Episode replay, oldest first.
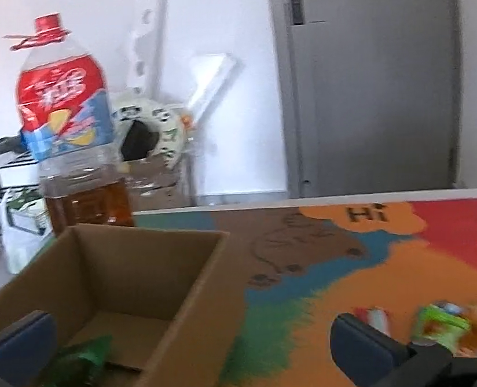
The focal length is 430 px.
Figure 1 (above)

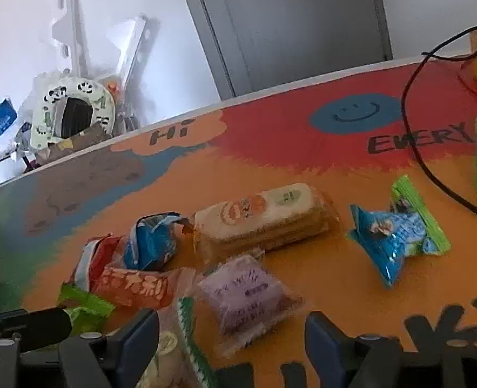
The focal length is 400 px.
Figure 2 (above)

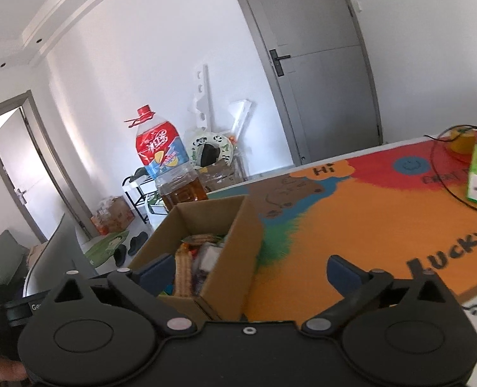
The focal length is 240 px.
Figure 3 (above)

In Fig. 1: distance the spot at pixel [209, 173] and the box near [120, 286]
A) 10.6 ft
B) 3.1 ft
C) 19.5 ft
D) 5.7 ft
D
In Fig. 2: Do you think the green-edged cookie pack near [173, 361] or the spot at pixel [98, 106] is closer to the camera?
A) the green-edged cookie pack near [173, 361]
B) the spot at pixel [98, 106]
A
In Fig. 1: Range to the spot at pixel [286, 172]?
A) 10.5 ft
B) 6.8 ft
B
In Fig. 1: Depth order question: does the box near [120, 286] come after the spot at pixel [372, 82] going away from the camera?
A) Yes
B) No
B
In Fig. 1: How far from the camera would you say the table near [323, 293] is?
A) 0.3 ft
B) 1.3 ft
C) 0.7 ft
B
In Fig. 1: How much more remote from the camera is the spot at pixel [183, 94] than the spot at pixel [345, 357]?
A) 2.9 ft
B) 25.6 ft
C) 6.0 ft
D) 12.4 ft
C
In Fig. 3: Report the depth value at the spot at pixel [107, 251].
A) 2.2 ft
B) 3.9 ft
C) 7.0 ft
C
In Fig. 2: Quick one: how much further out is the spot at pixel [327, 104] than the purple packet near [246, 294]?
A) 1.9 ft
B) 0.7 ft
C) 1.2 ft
B
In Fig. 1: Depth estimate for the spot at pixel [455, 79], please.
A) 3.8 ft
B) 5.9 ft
B
